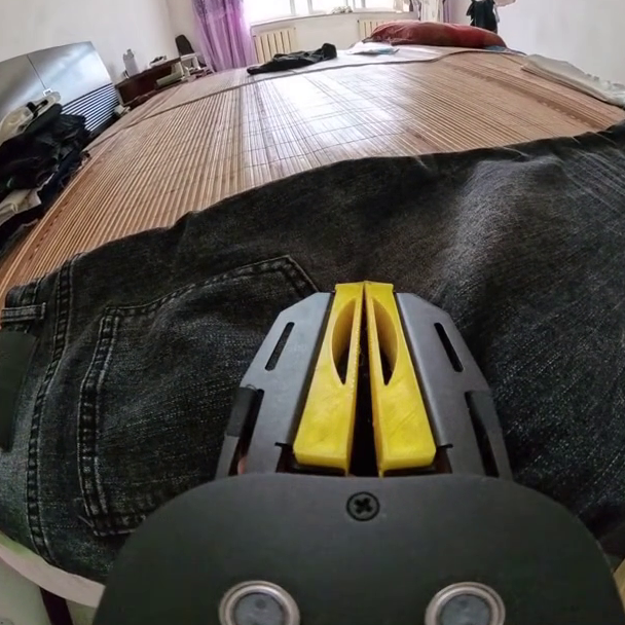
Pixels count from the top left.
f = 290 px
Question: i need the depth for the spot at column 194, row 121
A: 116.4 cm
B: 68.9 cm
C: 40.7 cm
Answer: B: 68.9 cm

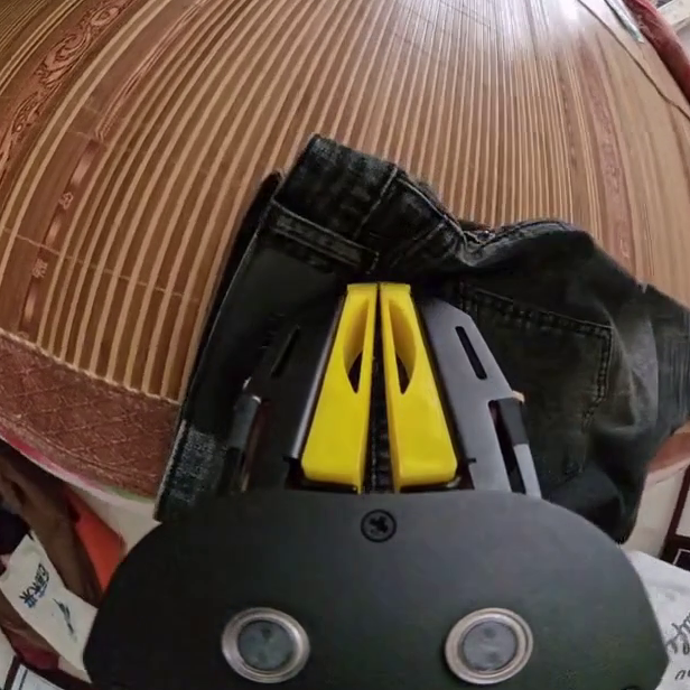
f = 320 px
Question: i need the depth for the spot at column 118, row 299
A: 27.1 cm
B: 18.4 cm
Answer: B: 18.4 cm

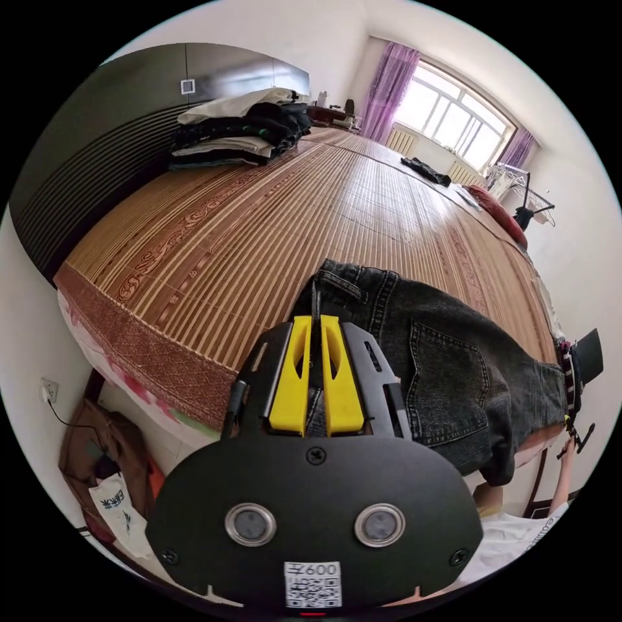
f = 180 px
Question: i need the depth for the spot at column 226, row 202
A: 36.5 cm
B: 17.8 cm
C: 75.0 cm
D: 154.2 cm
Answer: A: 36.5 cm

